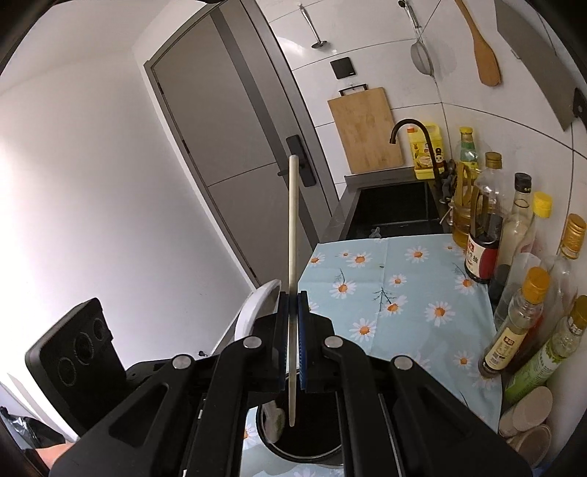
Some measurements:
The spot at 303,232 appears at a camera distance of 137 centimetres.
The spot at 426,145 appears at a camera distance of 72 centimetres.
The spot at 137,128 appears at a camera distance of 106 centimetres.
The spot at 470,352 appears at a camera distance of 25 centimetres.
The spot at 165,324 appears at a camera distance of 124 centimetres.
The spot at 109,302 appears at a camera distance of 93 centimetres.
